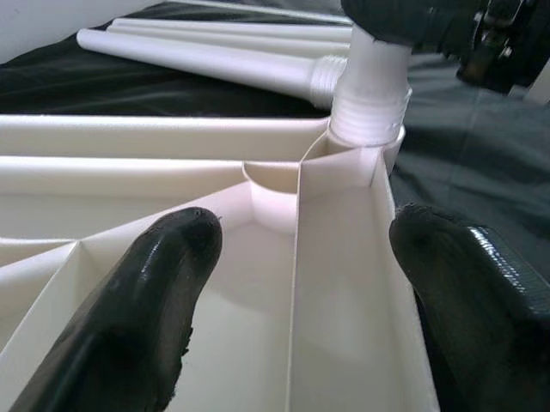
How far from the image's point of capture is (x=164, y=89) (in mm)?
382

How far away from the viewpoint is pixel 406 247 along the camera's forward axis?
93mm

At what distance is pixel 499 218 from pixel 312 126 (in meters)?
0.140

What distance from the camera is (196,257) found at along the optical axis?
84 mm

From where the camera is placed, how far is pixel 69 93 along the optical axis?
0.401 meters

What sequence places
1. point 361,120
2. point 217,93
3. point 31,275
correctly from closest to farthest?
point 31,275
point 361,120
point 217,93

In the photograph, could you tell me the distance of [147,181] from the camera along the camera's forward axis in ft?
0.777

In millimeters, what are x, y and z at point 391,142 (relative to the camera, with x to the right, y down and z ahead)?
(76, -43, 244)

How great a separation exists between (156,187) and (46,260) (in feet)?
0.253

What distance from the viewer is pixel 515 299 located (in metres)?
0.058

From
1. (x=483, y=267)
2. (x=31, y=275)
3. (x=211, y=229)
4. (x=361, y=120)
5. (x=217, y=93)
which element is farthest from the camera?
(x=217, y=93)

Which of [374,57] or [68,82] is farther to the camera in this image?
[68,82]

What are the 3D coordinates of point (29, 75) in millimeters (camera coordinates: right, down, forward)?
(-322, -165, 449)

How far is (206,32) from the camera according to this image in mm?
437

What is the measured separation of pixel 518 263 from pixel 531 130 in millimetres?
317

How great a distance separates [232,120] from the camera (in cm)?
25.7

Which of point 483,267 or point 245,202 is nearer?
point 483,267

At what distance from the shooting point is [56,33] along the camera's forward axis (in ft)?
1.659

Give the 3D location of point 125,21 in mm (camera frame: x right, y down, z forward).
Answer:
(-246, -289, 556)

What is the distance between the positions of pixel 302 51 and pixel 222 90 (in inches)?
3.65

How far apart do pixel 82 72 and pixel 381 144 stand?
400mm

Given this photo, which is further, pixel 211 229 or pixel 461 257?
pixel 211 229

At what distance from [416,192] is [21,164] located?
28.6 centimetres
